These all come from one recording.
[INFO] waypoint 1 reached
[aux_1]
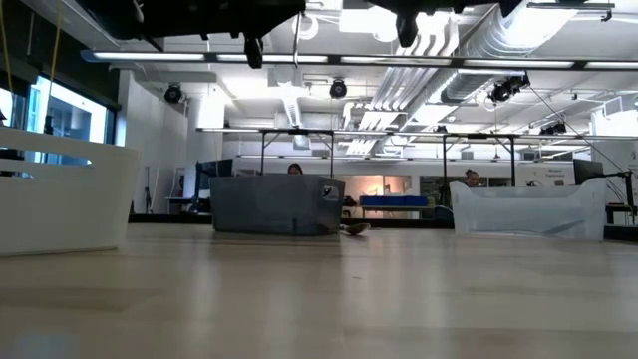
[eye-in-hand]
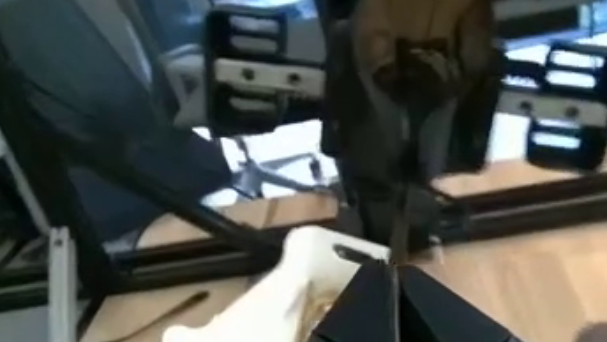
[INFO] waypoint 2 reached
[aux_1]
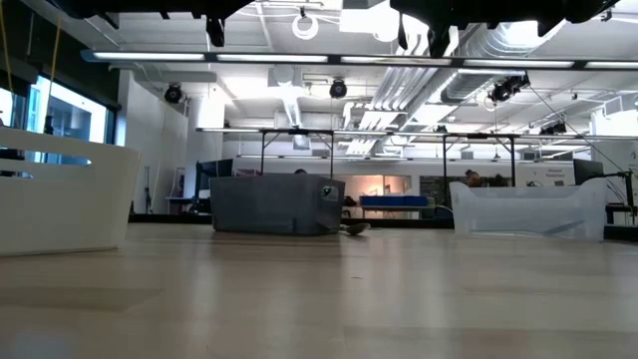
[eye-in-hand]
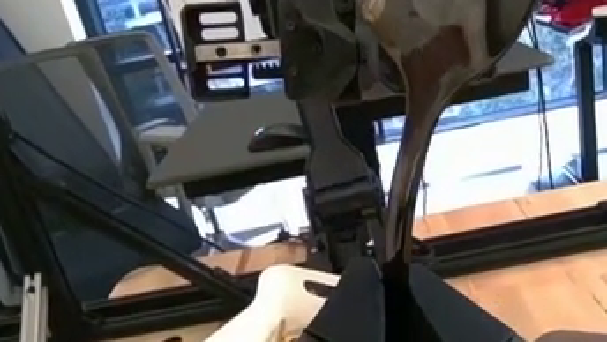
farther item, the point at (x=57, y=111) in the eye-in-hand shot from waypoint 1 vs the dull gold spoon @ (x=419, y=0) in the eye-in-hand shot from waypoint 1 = the point at (x=57, y=111) in the eye-in-hand shot from waypoint 1
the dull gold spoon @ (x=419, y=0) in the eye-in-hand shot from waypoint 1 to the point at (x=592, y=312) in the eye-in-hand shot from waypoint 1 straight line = 42.7 cm
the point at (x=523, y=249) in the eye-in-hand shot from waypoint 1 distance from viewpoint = 60.5 cm
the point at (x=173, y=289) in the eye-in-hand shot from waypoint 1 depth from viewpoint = 70.6 cm
